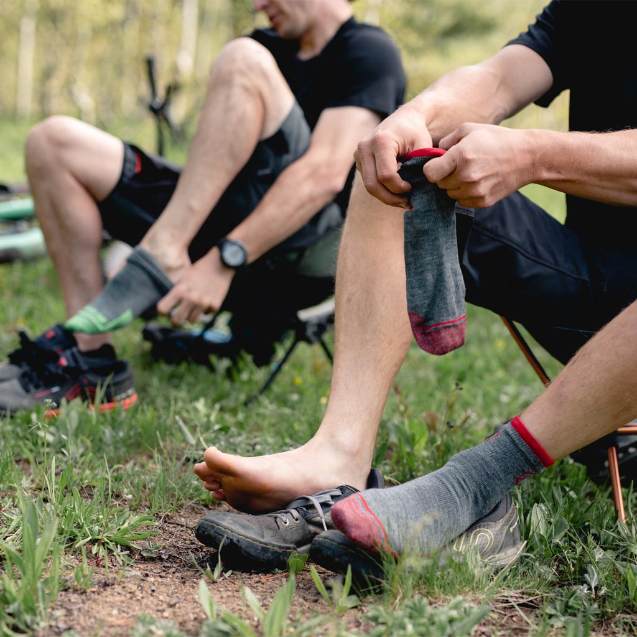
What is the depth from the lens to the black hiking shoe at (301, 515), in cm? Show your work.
Opposite edges: (195, 537), (384, 485)
Actual span across the view ≈ 38.6 cm
Apparent span = √((384 - 195)² + (537 - 485)²) = 196 px
Focal length ≈ 710 px
Distance = focal length × actual span / apparent span = 710 × 38.6 / 196 = 139.8 cm
